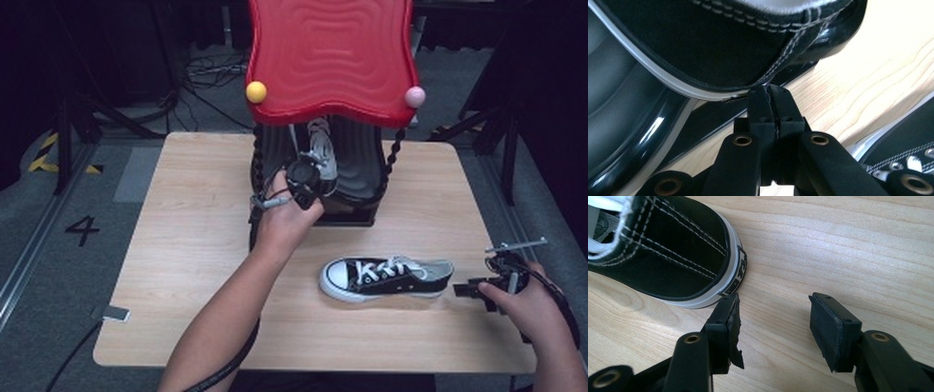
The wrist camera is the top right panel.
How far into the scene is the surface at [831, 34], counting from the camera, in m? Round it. 0.16m.
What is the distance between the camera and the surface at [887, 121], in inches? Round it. 11in.
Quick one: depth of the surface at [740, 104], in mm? 235mm.
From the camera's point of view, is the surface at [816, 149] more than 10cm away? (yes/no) No.
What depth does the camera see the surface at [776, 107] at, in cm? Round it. 10cm.
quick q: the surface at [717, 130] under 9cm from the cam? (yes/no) No.
